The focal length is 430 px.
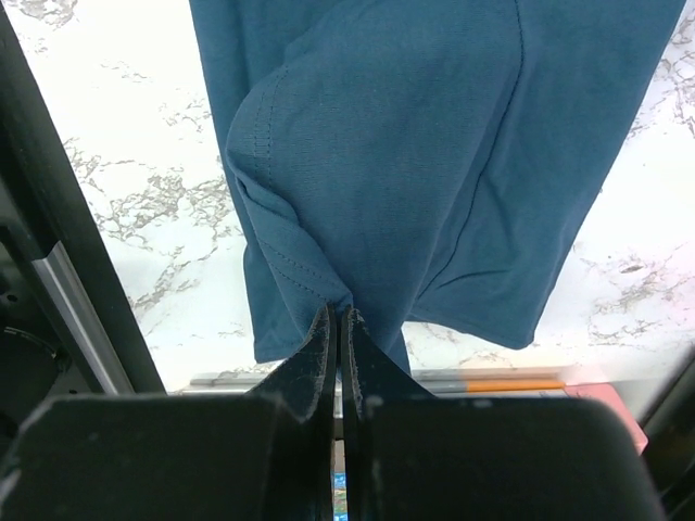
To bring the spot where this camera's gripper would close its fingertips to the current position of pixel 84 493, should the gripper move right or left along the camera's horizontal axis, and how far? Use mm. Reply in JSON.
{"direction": "left", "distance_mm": 17}

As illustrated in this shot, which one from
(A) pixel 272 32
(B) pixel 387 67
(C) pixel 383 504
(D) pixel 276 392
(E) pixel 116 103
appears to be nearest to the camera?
(C) pixel 383 504

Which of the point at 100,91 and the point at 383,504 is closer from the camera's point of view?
the point at 383,504

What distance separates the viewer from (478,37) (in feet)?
0.565

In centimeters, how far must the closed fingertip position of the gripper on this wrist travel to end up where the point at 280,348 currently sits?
15.1

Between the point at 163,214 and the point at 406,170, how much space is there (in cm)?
15.7

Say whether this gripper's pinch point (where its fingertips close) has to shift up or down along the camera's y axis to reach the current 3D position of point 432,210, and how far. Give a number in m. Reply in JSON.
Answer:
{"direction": "up", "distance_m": 0.043}

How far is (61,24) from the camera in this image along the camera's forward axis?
0.634 ft

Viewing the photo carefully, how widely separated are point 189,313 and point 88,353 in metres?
0.091

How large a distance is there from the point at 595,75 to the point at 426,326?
19.6 centimetres

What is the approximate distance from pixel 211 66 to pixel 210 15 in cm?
2.1

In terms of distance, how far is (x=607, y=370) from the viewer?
0.372 m

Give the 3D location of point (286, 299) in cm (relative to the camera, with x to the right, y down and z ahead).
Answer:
(-2.3, 1.4, 16.4)

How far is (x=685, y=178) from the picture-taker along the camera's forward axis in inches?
10.22

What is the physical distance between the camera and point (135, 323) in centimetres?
31.1

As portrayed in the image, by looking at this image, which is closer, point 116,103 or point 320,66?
point 320,66

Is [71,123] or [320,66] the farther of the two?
[71,123]

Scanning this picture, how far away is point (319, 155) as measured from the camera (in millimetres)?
169

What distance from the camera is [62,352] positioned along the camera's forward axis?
30.3 centimetres

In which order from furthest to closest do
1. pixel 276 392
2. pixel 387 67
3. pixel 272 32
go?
pixel 272 32 > pixel 387 67 > pixel 276 392

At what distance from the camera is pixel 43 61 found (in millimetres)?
202

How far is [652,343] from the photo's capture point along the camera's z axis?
1.158ft

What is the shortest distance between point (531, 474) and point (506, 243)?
0.241 m

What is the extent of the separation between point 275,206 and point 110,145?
0.432 ft

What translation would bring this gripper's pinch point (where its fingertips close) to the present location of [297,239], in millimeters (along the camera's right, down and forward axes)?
(-16, -29, 7)

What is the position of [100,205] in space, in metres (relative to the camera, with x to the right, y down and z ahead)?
(-0.145, -0.033, 0.250)

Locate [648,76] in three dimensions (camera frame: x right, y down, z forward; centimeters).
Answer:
(14.2, -8.7, 19.7)
